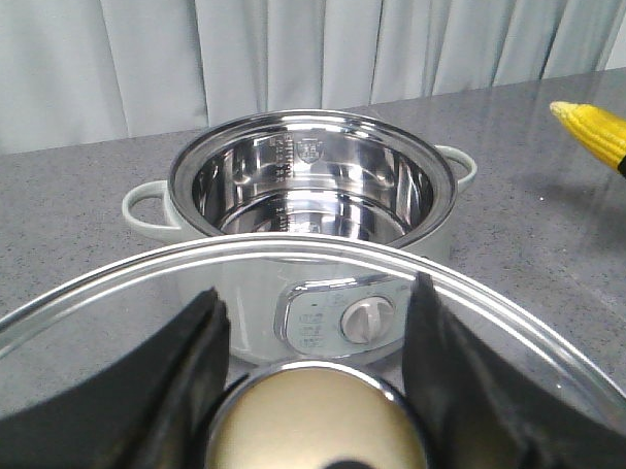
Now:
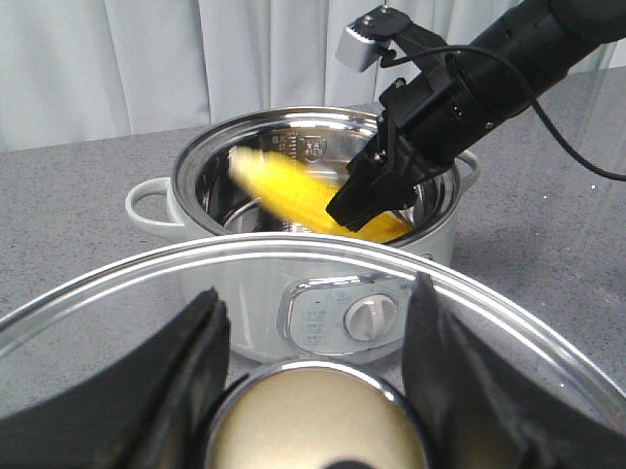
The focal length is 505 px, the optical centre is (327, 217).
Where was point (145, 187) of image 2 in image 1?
[142, 190]
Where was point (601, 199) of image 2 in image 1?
[598, 201]
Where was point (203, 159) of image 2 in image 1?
[200, 162]
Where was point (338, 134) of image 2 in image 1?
[335, 137]
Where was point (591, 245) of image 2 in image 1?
[587, 247]
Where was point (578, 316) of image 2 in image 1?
[574, 318]
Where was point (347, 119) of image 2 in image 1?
[343, 121]
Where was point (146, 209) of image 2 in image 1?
[143, 212]
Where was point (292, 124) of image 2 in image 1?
[289, 126]
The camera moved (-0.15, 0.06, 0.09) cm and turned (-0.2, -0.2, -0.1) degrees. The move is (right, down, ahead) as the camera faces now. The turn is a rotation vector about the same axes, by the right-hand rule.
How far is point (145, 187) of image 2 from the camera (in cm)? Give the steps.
Match in image 1: (142, 190)
Lens distortion: small
Corrected for the turn = (142, 190) rotated by (0.2, 0.2, 0.1) degrees = (144, 188)
Shift in x = 144 - 145 = -1 px, too small to triangulate
Depth by eye: about 40.8 cm
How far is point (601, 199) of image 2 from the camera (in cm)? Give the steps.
Match in image 1: (598, 201)
Lens distortion: small
Corrected for the turn = (598, 201) rotated by (0.2, 0.2, 0.1) degrees = (600, 200)
Shift in x = 600 - 601 = -1 px, too small to triangulate
Depth by eye: about 64.8 cm
